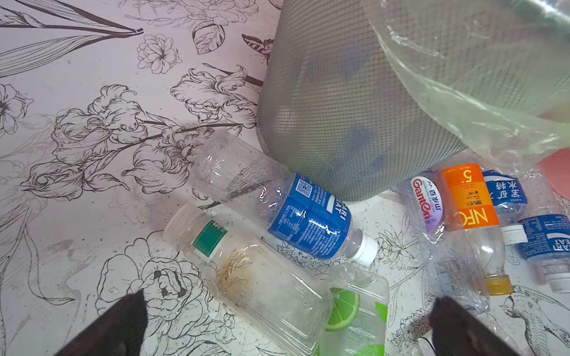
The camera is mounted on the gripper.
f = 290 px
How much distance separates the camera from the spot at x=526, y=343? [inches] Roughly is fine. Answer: 15 inches
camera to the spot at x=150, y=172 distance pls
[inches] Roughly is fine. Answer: 13 inches
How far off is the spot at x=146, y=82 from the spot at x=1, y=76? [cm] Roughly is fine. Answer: 14 centimetres
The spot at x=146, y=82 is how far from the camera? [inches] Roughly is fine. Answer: 14 inches
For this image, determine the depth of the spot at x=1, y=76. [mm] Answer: 315 millimetres
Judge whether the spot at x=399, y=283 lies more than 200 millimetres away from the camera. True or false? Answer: true
